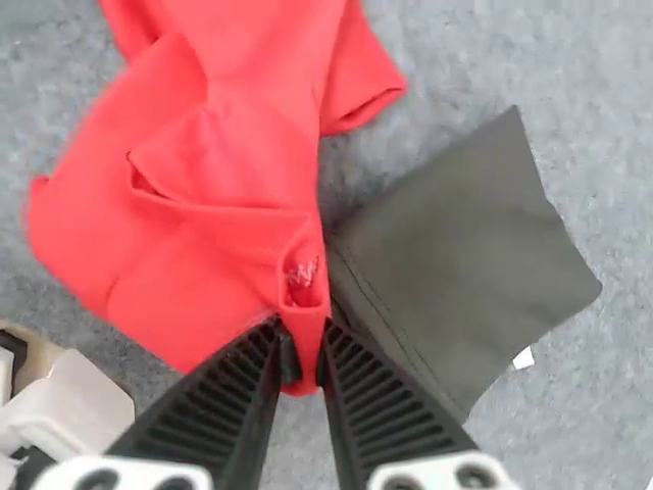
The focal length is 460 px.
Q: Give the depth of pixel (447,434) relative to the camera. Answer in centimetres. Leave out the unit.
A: 8.6
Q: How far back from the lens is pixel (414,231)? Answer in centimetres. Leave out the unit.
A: 26.9
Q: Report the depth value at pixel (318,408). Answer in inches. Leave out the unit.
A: 11.3
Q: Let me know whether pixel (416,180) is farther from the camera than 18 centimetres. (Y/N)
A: Y.
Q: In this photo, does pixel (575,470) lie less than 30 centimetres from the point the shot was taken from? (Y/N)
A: N.
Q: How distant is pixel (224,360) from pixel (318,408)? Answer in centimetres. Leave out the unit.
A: 19.6
